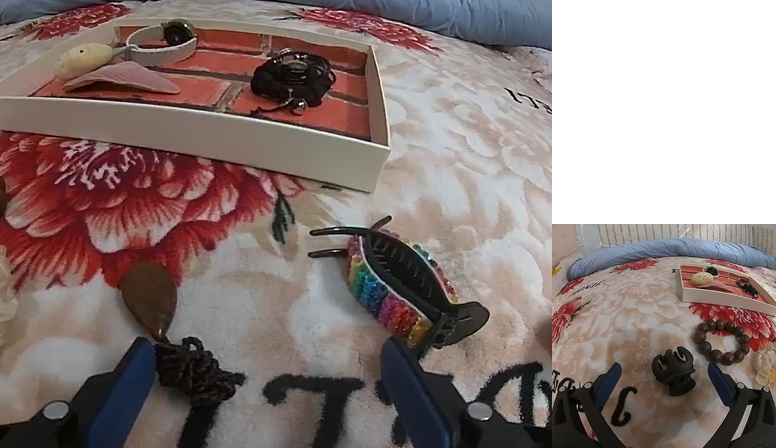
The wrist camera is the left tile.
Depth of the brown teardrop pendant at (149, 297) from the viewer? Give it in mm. around 145 mm
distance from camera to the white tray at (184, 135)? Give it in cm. around 21 cm
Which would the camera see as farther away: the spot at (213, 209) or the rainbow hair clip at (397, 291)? the spot at (213, 209)
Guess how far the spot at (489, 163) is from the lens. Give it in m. around 0.25 m
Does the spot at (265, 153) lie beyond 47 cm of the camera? no
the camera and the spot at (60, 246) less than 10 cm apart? no
